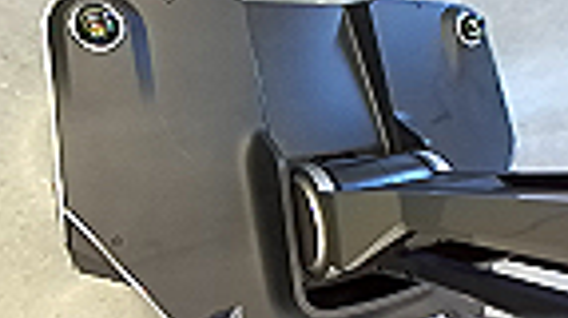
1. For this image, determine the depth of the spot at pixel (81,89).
It's 383 mm away.
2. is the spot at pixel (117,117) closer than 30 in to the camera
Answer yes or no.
yes
